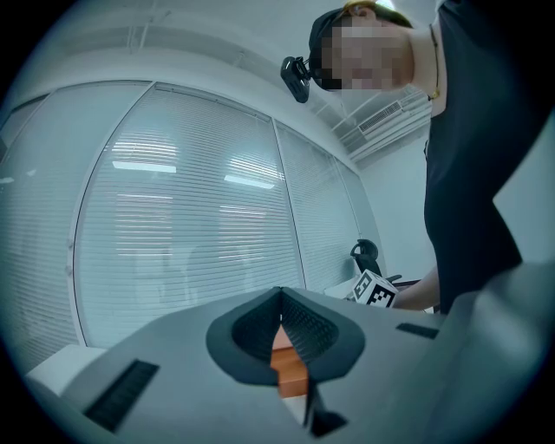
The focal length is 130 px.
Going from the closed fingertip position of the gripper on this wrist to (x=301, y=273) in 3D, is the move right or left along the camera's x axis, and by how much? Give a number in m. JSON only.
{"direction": "right", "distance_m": 0.170}

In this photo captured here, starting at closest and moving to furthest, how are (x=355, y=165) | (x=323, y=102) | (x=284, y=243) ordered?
(x=284, y=243) → (x=323, y=102) → (x=355, y=165)

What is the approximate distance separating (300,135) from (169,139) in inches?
68.82

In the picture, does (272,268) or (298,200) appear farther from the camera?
(298,200)

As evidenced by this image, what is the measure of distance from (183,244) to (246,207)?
0.455 meters

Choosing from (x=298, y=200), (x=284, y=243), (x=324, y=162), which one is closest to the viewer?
(x=284, y=243)

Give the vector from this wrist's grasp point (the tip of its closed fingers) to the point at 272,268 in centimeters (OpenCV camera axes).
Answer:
(-4.6, 26.7, 73.9)

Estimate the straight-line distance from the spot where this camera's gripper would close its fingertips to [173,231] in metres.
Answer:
0.704

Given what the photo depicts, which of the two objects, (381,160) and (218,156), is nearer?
(218,156)

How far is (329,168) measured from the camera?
2.038 m

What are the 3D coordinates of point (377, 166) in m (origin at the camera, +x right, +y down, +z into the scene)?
(2.753, -1.503, 2.973)

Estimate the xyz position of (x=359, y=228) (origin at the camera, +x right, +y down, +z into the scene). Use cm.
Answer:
(136.5, 12.8, 200.0)

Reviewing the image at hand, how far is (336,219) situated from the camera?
5.294 ft

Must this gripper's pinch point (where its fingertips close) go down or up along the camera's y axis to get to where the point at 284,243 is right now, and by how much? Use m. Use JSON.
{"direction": "down", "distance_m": 0.116}

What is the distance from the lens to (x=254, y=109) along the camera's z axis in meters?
1.293

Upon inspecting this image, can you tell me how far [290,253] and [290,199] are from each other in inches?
19.32

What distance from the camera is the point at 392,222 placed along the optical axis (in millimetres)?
2485

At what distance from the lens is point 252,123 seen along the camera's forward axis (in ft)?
4.027

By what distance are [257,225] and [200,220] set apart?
362 mm

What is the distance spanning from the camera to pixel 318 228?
1.306 m

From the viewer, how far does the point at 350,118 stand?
10.183 feet

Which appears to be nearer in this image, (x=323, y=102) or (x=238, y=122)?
(x=238, y=122)

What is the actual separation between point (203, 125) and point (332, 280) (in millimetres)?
1843

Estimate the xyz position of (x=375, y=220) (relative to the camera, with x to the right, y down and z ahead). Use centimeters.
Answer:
(241.4, -0.5, 280.7)

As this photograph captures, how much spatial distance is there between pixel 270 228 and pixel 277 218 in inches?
4.83

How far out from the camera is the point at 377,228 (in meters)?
2.740

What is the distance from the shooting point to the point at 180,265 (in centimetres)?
53.6
